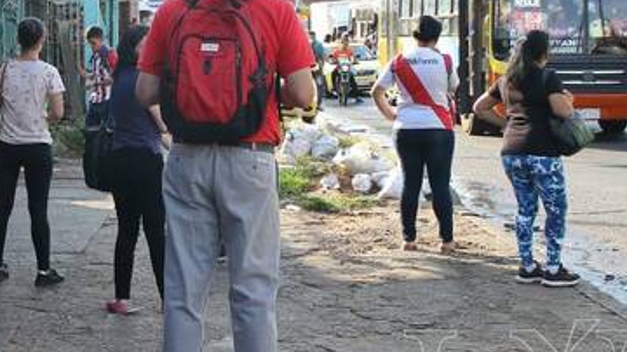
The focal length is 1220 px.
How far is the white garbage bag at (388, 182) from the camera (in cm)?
1201.6
